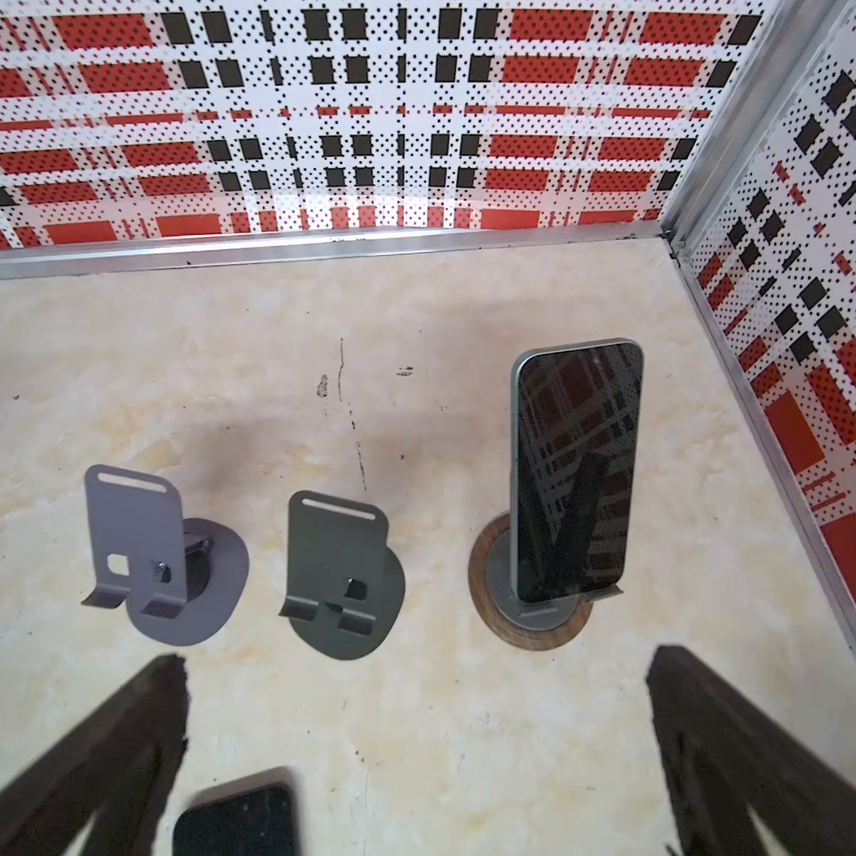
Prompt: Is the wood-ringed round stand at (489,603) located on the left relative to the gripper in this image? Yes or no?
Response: No

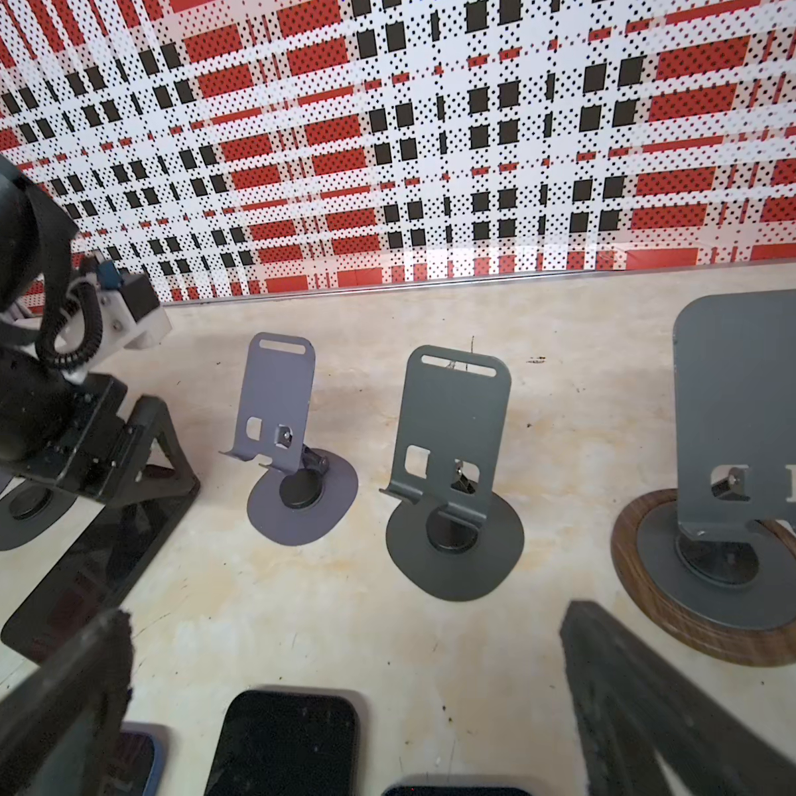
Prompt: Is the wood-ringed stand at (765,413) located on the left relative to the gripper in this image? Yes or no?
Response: No

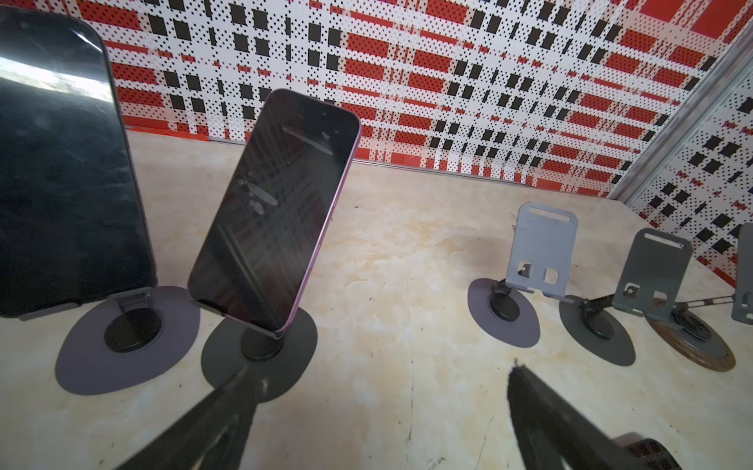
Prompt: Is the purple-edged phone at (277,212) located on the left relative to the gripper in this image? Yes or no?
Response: Yes

